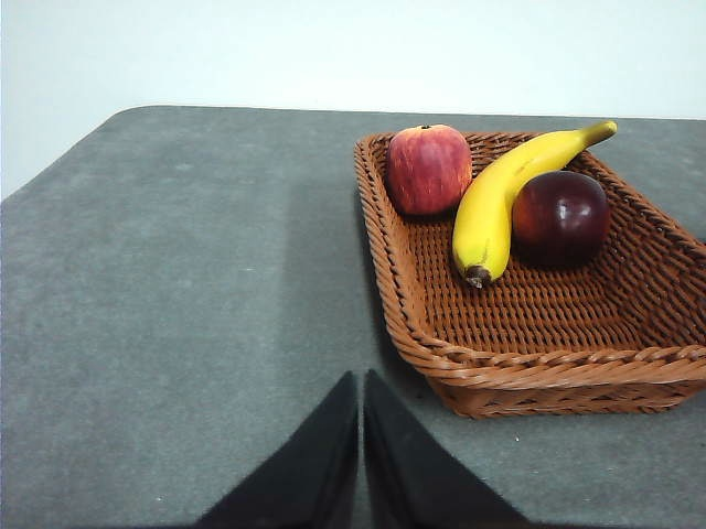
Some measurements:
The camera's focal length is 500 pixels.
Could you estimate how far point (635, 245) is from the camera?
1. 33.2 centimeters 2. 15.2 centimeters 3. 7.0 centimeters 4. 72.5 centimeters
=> 1
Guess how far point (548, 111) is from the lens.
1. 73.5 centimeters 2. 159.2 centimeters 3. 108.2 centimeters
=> 1
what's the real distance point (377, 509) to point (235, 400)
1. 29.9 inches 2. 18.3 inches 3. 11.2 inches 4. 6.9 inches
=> 4
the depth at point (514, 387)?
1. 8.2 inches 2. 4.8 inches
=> 1
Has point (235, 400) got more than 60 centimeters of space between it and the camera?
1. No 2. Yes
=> 1
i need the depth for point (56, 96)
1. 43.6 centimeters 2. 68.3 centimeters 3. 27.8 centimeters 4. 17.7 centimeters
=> 2
